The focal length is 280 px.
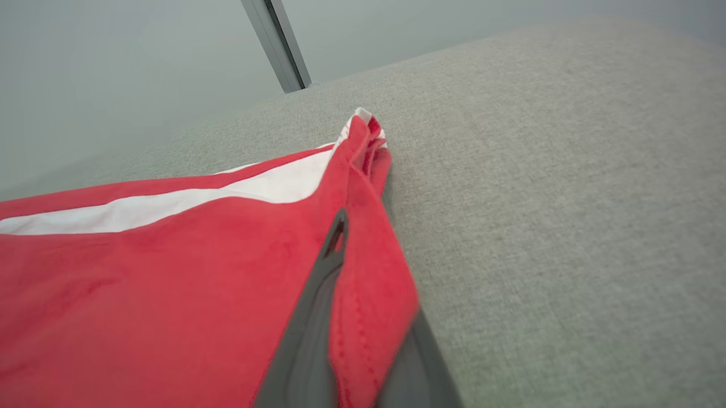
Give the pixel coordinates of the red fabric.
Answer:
[363,294]

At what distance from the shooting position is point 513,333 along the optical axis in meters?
0.100

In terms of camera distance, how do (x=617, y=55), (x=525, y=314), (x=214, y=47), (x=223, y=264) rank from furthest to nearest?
1. (x=214, y=47)
2. (x=617, y=55)
3. (x=223, y=264)
4. (x=525, y=314)

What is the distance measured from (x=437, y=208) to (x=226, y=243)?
0.353ft

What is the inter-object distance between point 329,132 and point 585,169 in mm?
163

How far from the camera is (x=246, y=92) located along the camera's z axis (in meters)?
0.585

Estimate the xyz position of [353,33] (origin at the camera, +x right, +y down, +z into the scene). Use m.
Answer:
(-0.015, -0.320, 0.529)

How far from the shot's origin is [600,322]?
3.76 inches

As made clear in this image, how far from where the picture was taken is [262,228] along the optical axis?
14.0 cm

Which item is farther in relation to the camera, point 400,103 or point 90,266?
point 400,103

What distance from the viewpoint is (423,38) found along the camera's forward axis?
0.542 metres

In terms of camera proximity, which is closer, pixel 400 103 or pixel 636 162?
pixel 636 162

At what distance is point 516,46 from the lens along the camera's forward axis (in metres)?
0.249

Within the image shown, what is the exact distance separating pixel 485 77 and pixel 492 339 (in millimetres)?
199

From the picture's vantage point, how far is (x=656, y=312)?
9.3cm

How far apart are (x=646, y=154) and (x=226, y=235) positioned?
0.220m

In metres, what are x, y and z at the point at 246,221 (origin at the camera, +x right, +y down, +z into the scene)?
(-0.060, 0.011, 0.145)

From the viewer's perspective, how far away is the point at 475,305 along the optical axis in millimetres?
108
